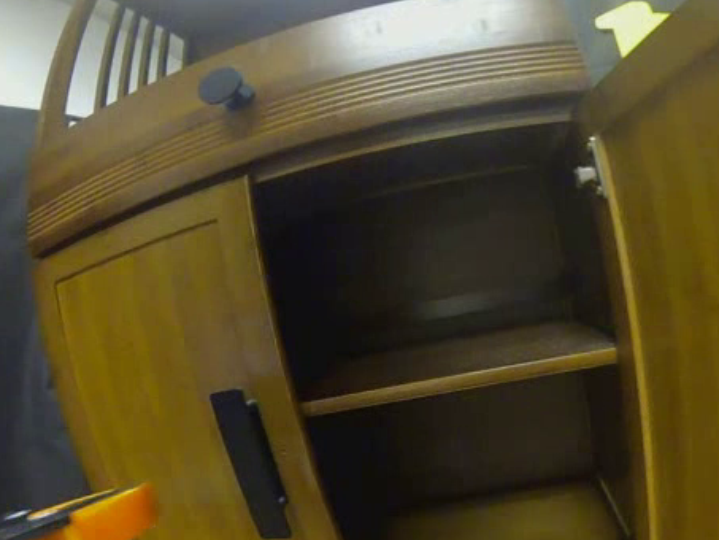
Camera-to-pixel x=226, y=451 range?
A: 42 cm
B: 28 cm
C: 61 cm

A

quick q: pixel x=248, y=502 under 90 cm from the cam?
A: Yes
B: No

A

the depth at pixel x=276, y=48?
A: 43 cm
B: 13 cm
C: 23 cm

A

